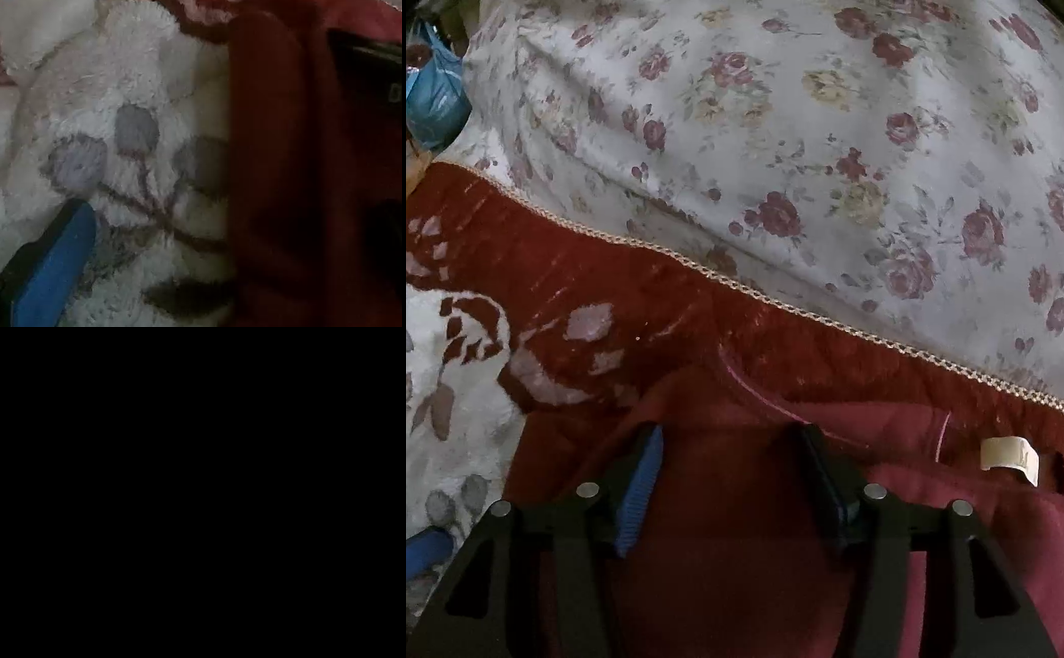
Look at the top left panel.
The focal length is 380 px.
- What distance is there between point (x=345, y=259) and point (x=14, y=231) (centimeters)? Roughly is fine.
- About 10cm.
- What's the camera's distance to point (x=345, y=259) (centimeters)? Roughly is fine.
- About 10cm.
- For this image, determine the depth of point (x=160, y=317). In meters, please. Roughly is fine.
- About 0.11m.
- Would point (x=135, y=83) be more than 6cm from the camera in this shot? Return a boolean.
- True
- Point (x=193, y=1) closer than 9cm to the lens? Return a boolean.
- False
